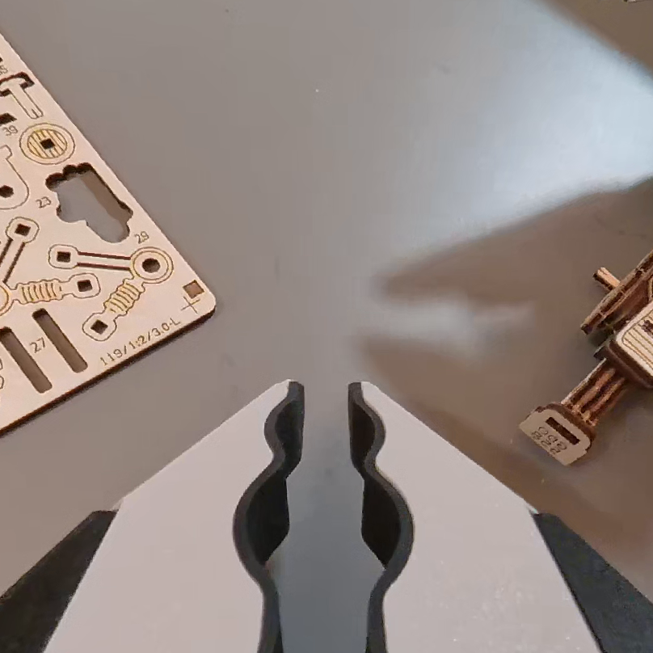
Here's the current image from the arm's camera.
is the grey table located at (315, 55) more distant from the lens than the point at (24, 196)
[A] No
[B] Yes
[B]
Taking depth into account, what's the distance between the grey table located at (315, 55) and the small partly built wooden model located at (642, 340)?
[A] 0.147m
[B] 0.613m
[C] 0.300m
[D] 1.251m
[A]
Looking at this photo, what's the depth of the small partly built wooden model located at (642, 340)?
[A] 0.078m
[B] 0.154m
[B]
